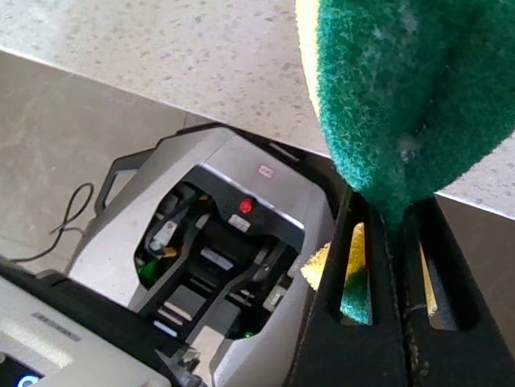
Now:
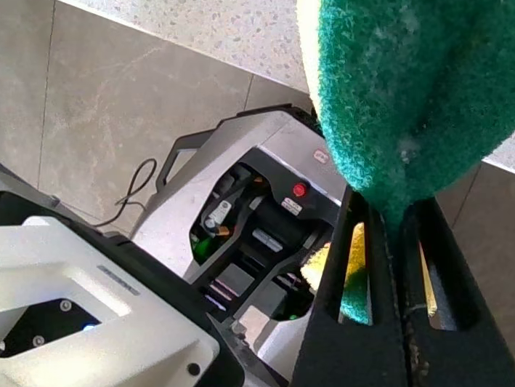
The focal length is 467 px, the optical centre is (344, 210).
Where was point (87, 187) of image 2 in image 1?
[18, 214]
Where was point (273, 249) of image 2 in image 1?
[223, 268]
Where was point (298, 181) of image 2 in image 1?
[244, 197]
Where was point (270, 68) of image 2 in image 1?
[205, 106]
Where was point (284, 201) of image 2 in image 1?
[231, 218]
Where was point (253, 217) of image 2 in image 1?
[200, 236]
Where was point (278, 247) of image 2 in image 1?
[228, 265]
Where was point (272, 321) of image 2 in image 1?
[227, 340]
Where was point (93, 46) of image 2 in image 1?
[16, 65]
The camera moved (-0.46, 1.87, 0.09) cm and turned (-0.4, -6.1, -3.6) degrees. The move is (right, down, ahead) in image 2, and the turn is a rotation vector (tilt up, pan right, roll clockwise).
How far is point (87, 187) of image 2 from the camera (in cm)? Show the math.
Same point in image 1: (18, 214)
Lens distortion: small
Corrected for the turn = (18, 214) rotated by (0.4, 6.1, 3.6) degrees = (87, 193)
Shift in y = 193 − 187 = 6 px, too small to triangulate
Estimated depth ≈ 162.8 cm
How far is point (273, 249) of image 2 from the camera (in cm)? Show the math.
Same point in image 1: (223, 268)
Lens distortion: small
Corrected for the turn = (223, 268) rotated by (0.4, 6.1, 3.6) degrees = (272, 257)
Shift in y = 257 − 249 = 8 px, too small to triangulate
Estimated depth ≈ 112.2 cm
